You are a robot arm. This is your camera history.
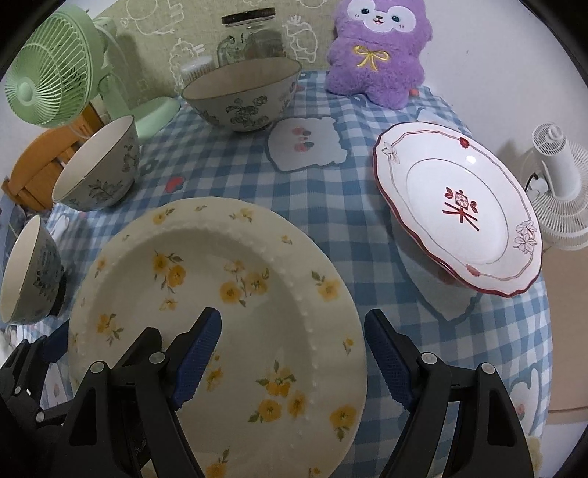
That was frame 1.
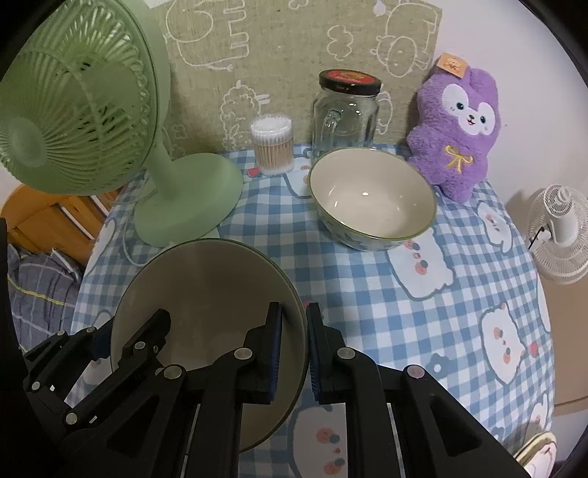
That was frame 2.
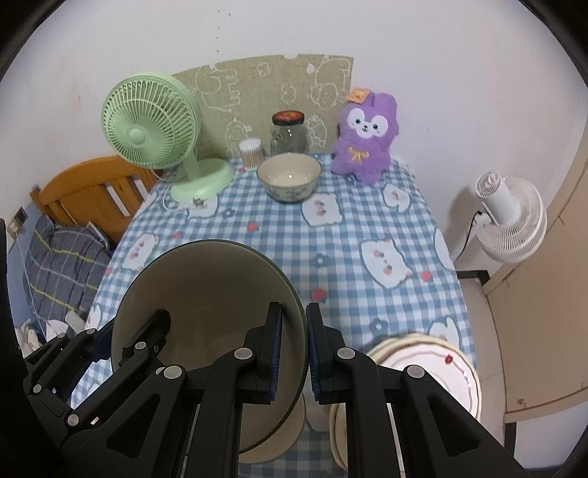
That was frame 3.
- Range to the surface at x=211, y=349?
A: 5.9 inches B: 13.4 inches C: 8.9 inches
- A
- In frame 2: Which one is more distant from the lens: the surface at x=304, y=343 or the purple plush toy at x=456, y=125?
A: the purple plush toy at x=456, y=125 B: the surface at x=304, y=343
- A
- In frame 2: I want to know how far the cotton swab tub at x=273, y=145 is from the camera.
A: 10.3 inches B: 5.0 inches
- A
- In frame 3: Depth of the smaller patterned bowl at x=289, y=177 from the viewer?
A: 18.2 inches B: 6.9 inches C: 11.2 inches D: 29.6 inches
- A
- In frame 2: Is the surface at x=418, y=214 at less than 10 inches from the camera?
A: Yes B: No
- A
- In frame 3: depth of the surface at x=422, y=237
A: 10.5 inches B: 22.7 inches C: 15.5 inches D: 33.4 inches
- C
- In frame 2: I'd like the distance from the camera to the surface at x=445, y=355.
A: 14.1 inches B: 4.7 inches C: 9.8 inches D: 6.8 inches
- D
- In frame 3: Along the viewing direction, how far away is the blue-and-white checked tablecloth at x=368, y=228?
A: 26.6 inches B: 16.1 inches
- B
